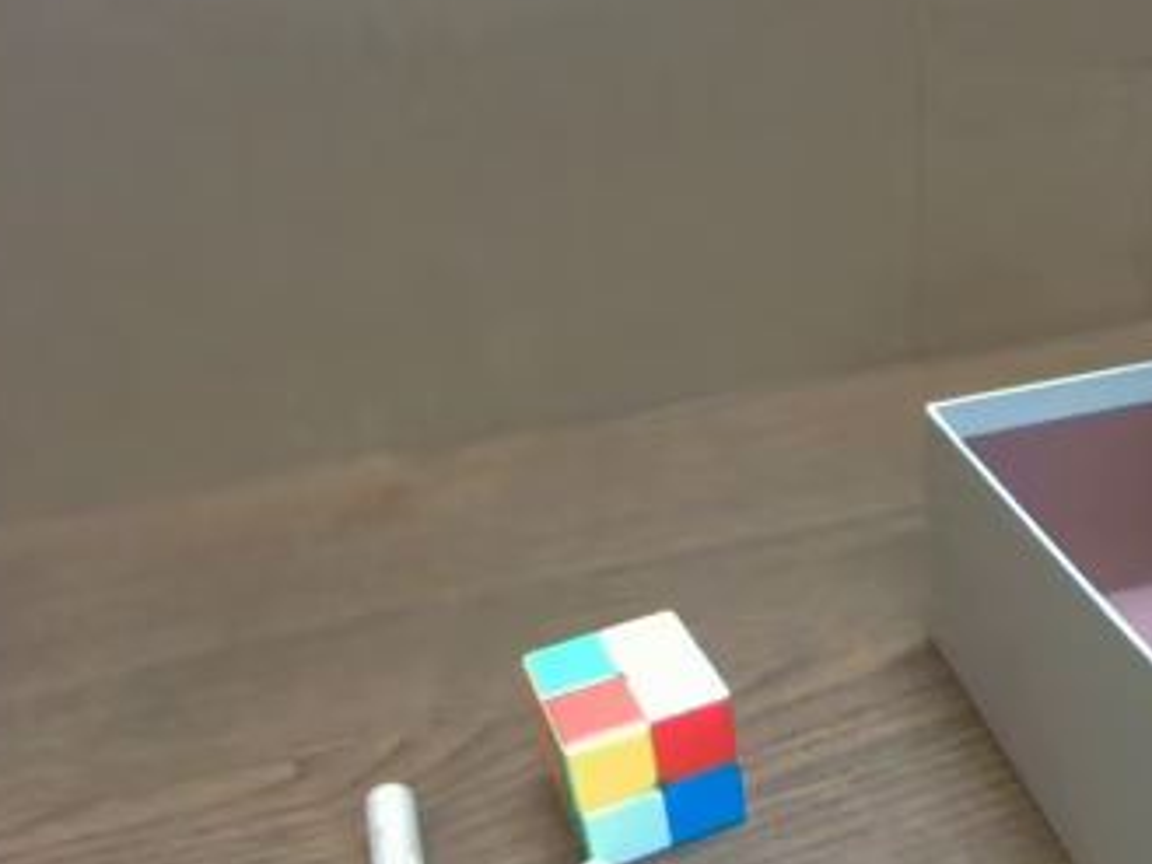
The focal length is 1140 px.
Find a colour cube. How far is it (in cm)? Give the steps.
Location: (632, 694)
Edge pixels: (610, 627), (675, 842)
Span in the image = sqrt((675 - 610)^2 + (842 - 627)^2) = 225 px
Physical span ≈ 6.7 cm
Depth = focal length * physical span / span in the image = 1140 * 6.7 / 225 = 33.9 cm
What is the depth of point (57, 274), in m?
0.523
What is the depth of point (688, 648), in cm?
34.0
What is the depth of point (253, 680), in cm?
43.6
